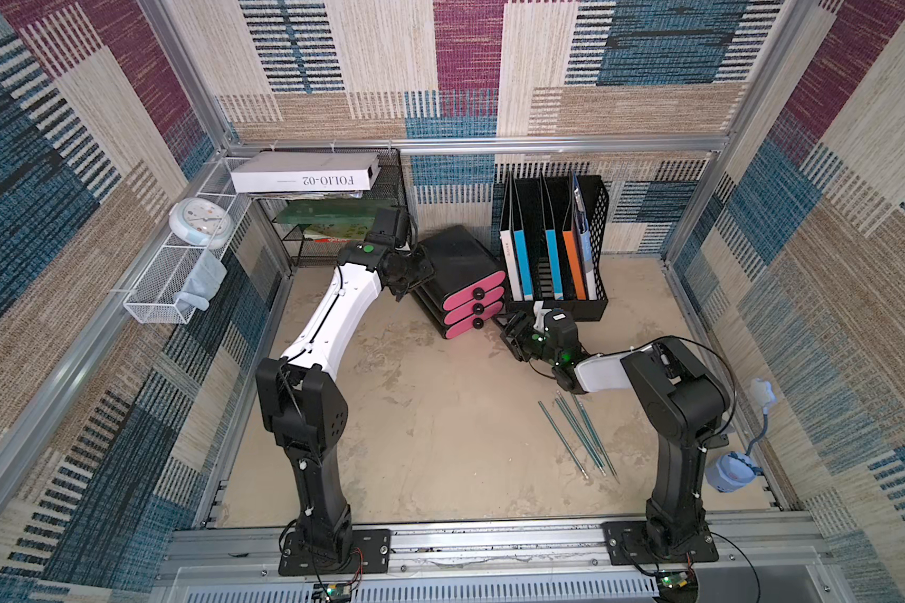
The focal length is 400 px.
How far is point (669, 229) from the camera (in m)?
1.20
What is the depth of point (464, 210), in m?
1.14
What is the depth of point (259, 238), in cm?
112.5
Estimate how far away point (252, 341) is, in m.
1.08
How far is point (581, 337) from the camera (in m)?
1.05
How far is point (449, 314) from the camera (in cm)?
96.4
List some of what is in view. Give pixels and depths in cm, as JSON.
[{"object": "pink top drawer", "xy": [474, 292], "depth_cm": 94.7}, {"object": "black drawer cabinet", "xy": [460, 280], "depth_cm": 94.6}, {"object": "white binder", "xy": [509, 251], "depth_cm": 90.4}]
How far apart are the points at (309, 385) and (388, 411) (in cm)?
48.9
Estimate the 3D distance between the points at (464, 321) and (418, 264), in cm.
27.9
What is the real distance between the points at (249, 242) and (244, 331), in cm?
23.8
